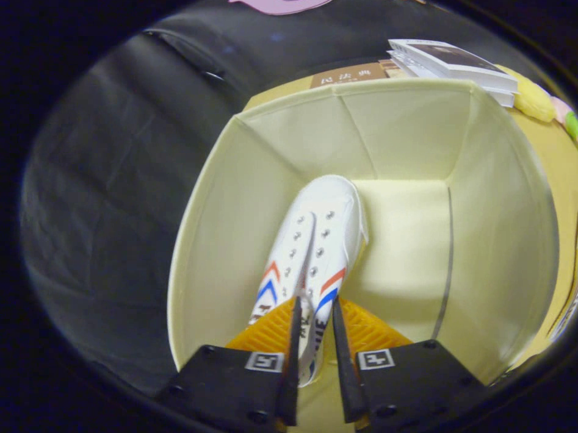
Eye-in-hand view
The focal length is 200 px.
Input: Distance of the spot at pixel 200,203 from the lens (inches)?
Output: Around 5.5 in
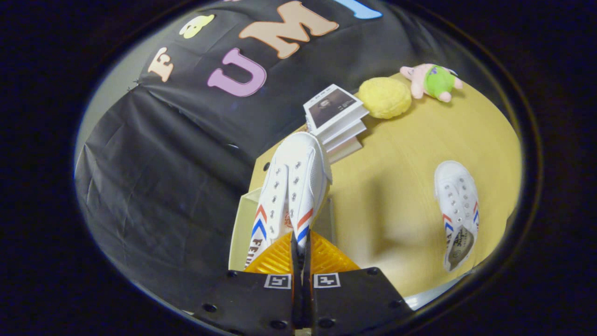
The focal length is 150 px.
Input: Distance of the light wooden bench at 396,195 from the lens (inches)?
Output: Around 11.4 in
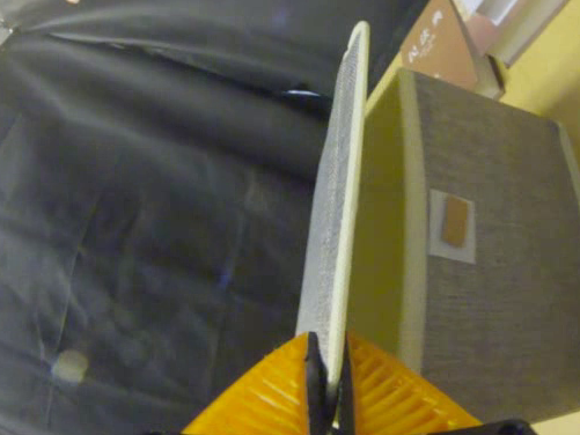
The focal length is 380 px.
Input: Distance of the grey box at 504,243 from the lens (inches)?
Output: Around 7.8 in
